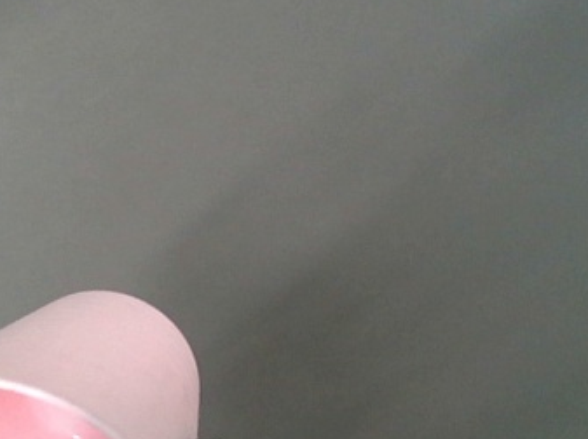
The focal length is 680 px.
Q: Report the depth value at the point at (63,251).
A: Maybe 23.6 in.
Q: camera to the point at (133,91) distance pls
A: Maybe 22.0 in.
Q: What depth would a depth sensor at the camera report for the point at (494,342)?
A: Its depth is about 25.7 in.
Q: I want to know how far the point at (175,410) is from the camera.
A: I'd estimate 6.0 in.
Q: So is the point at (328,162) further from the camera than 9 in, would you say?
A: yes
